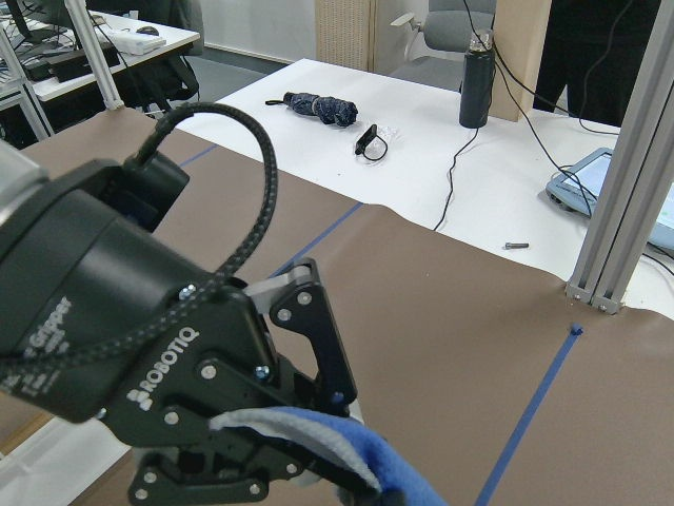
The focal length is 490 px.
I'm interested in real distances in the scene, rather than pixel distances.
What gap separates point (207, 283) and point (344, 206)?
0.695 metres

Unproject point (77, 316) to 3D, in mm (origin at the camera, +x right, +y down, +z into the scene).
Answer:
(-90, 23, 168)

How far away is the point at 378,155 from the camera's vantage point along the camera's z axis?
1.187 meters

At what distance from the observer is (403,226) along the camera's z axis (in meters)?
0.808

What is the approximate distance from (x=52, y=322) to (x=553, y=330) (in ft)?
1.951

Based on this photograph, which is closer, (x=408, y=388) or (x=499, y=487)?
(x=499, y=487)

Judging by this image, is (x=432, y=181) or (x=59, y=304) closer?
(x=59, y=304)

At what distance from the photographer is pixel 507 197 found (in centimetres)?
101.6

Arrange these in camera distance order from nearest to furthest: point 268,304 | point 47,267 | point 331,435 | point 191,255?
1. point 47,267
2. point 331,435
3. point 268,304
4. point 191,255

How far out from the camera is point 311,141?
1.265m

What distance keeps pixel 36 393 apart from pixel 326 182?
0.970 metres

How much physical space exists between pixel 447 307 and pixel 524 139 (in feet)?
2.275

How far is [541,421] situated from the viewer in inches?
21.00

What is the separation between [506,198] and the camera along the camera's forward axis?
39.87 inches

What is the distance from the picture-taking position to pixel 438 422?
0.544 meters

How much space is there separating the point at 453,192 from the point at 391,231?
0.305 meters

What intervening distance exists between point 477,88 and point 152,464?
118.5 centimetres

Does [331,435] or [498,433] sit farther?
[498,433]

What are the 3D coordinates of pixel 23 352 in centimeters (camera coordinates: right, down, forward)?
(-10.7, 3.4, 16.5)

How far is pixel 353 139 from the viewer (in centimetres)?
125.6

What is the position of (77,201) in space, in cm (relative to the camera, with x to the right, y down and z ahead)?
(-9.6, -1.8, 17.8)

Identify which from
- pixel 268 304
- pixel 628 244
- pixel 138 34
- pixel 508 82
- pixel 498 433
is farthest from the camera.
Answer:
pixel 138 34

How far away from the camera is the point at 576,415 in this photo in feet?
1.755
